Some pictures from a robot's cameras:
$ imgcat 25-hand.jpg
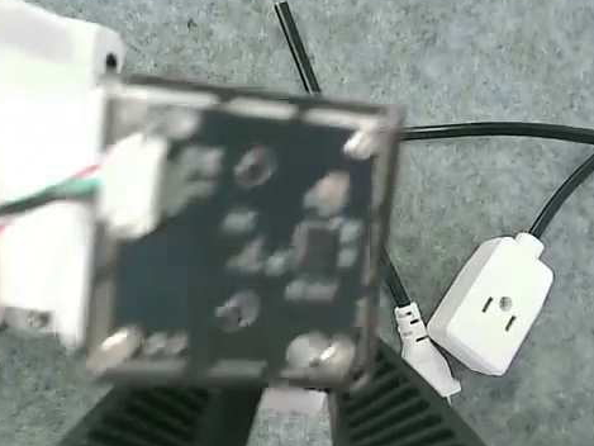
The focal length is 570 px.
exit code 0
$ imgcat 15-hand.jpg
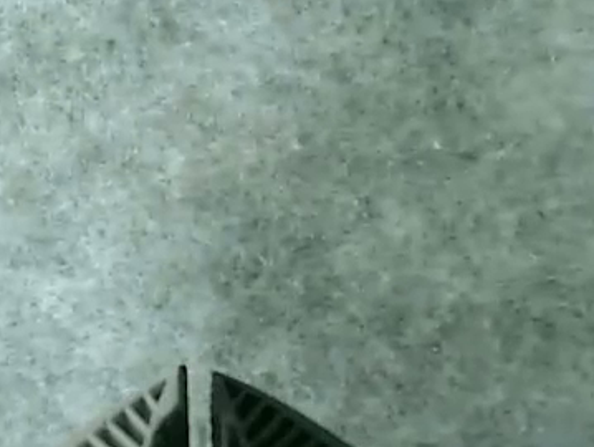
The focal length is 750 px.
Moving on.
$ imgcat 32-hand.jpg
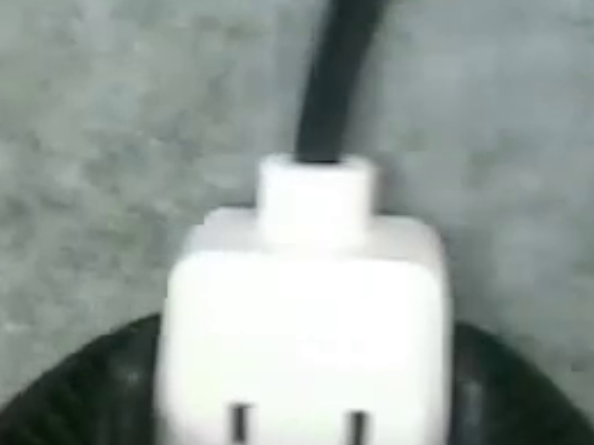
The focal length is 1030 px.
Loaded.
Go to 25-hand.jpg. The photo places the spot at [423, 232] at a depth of 235 mm.
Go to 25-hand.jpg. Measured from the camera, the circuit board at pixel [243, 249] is 72 mm away.
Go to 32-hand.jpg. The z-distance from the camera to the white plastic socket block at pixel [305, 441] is 109 mm.
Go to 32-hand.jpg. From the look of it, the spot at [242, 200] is 117 mm from the camera.
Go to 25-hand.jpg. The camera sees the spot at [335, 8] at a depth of 233 mm.
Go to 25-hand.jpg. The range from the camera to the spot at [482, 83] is 240 mm.
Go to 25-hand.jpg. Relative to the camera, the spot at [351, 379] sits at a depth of 75 mm.
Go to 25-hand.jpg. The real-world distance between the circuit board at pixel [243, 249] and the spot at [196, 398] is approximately 38 mm.
